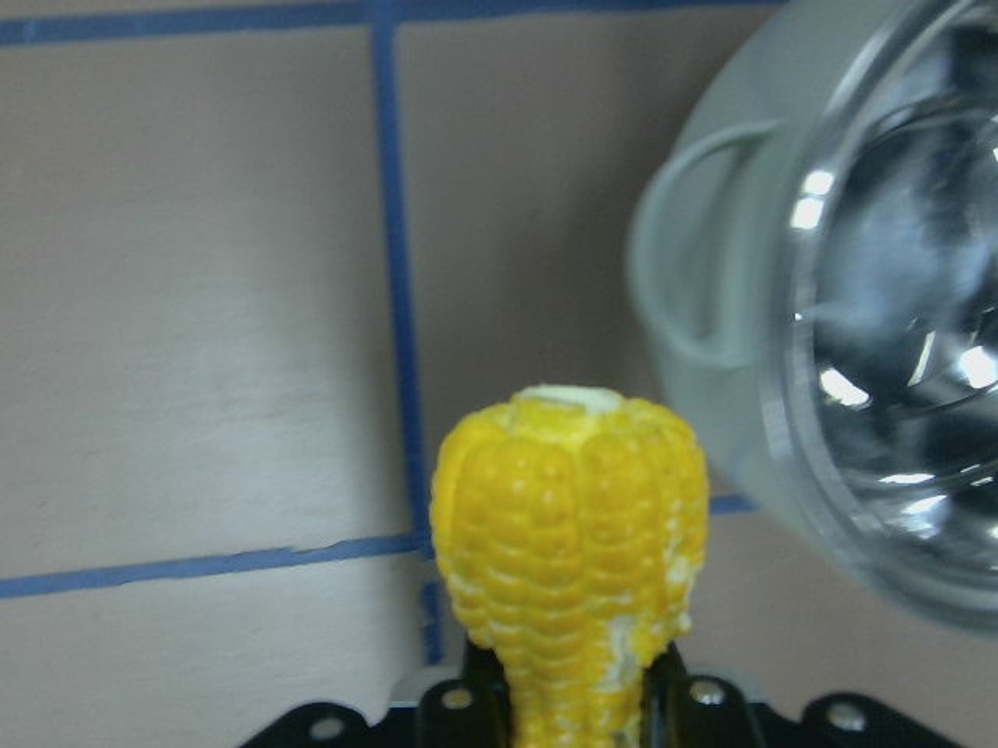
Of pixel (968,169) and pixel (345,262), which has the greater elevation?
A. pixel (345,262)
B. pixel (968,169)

B

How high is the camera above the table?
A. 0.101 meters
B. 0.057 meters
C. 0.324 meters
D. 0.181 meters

C

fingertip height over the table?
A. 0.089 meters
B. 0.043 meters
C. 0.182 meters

C

